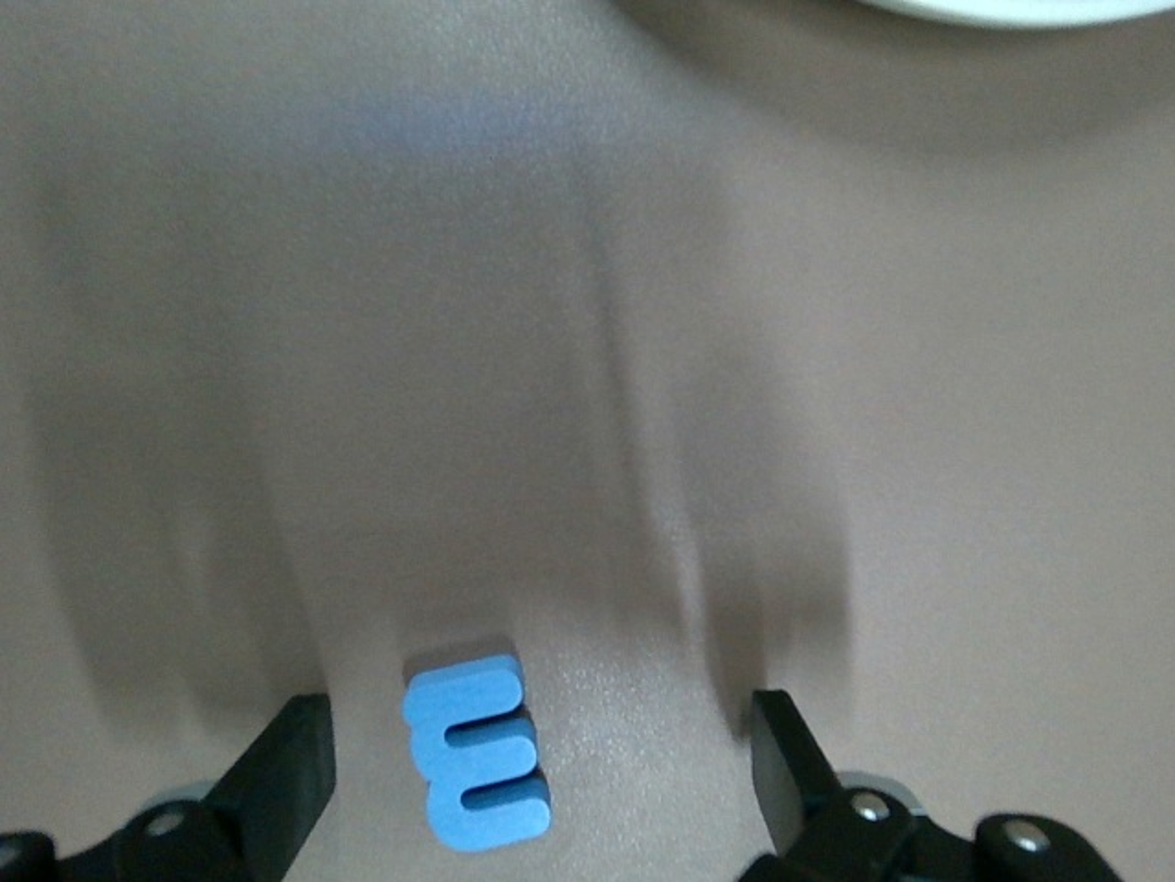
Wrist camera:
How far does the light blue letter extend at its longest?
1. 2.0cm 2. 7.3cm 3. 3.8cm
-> 3
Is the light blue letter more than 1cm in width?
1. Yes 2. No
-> 1
